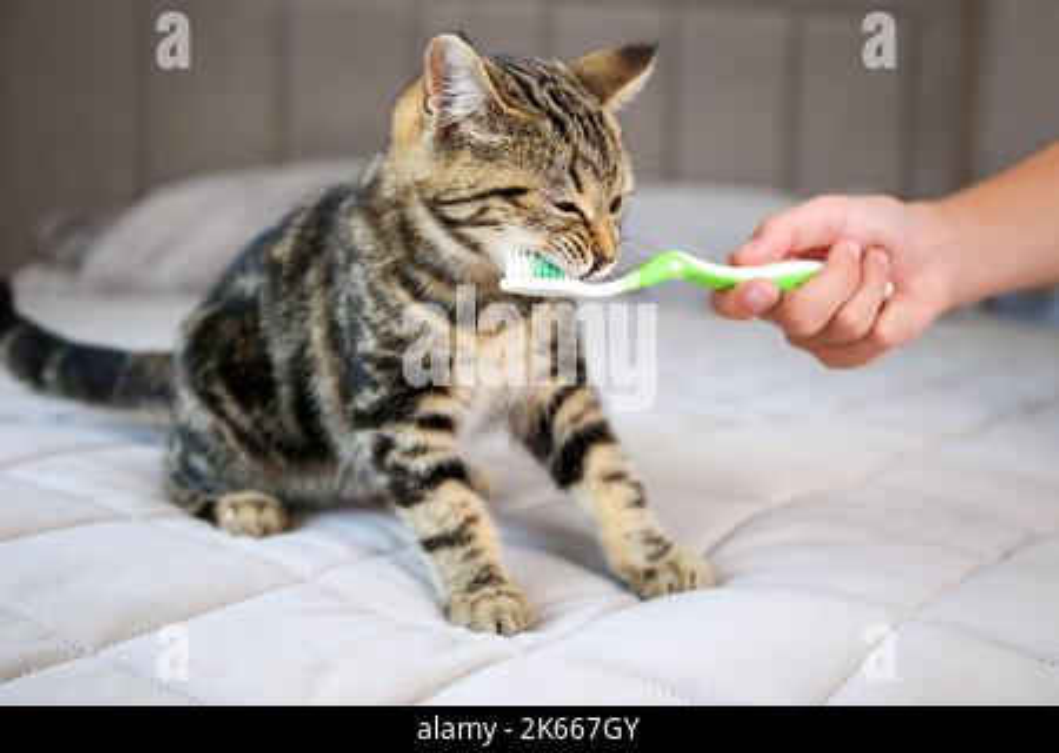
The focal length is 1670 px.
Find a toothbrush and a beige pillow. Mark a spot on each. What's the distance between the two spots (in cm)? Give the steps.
Toothbrush: at (645, 276), depth ≈ 76.7 cm
Beige pillow: at (201, 227), depth ≈ 155.1 cm
Gap across the image ≈ 36.9 cm
Depth gap = 155.1 − 76.7 = 78.4 cm
Total distance = √(gap across the image² + depth gap²) = √(36.9² + 78.4²) = 86.6 cm
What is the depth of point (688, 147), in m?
1.81
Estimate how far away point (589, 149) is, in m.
0.82
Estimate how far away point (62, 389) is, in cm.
102.2
